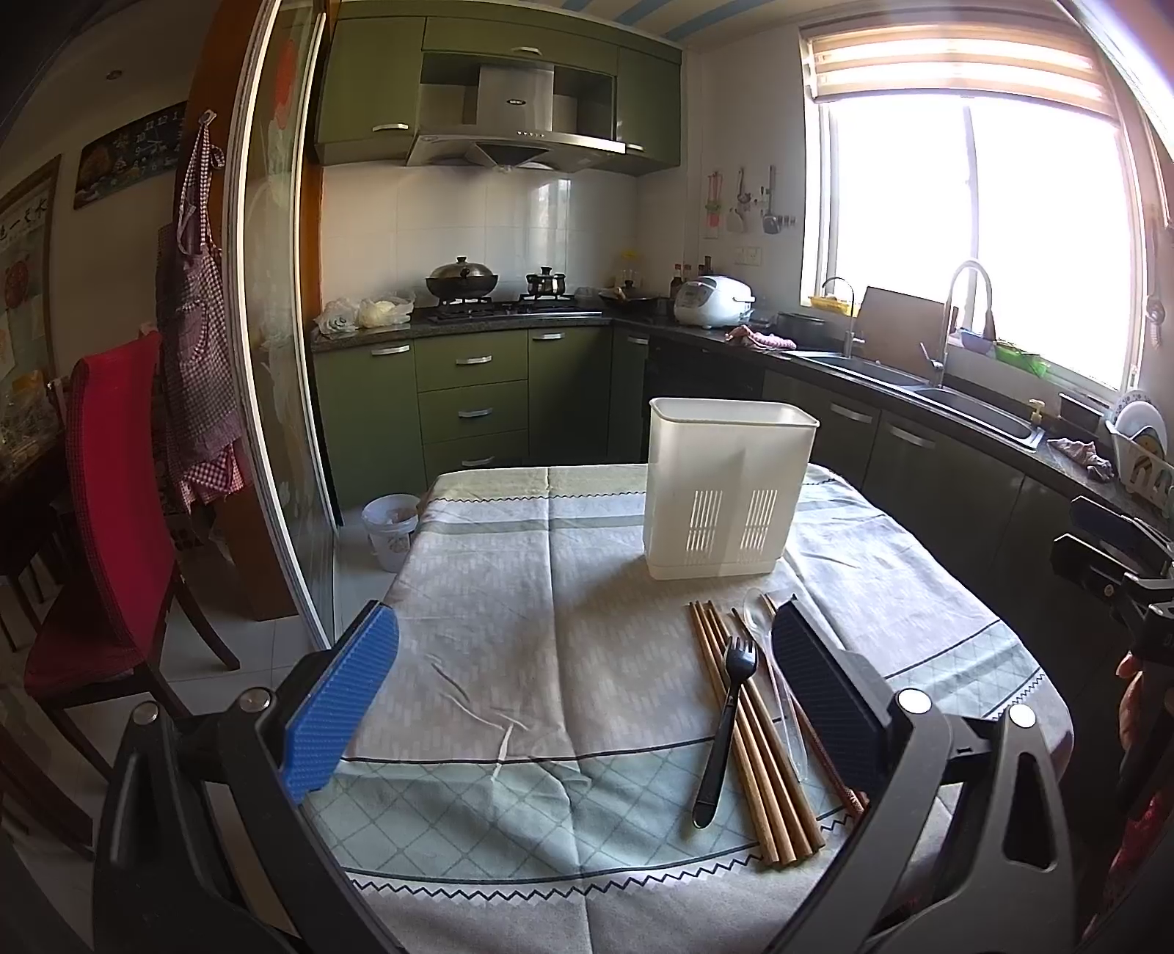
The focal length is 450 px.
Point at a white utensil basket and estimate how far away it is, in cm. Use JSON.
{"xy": [727, 465], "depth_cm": 35.7}
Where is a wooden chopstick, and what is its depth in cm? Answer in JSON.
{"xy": [850, 800], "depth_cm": 19.1}
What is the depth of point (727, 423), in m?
0.339
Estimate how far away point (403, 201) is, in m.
1.748
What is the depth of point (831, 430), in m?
1.053
